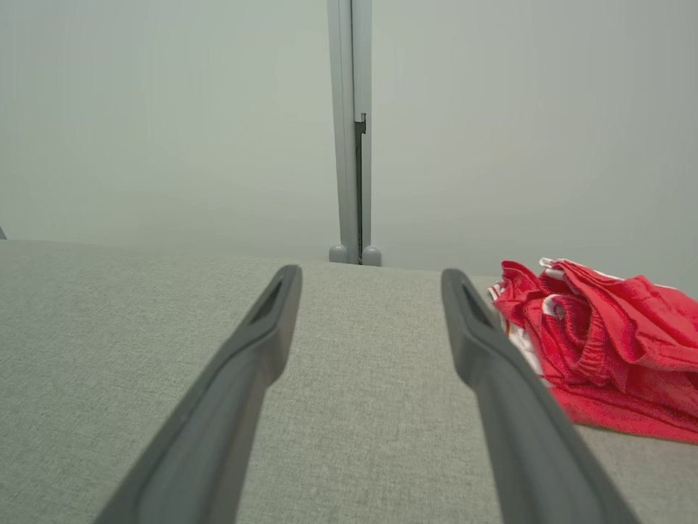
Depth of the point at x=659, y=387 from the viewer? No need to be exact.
0.22 metres
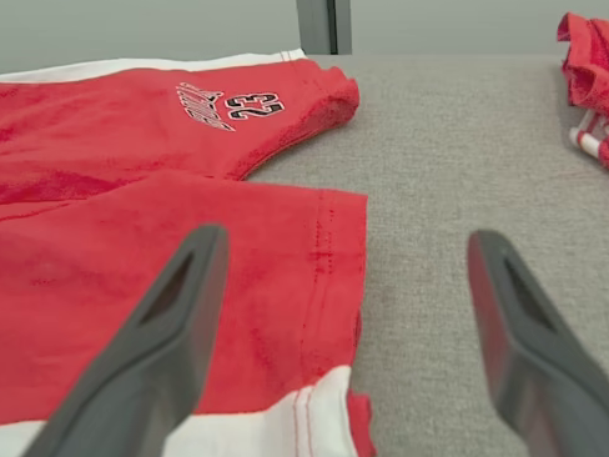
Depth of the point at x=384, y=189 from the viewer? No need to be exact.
0.29 metres
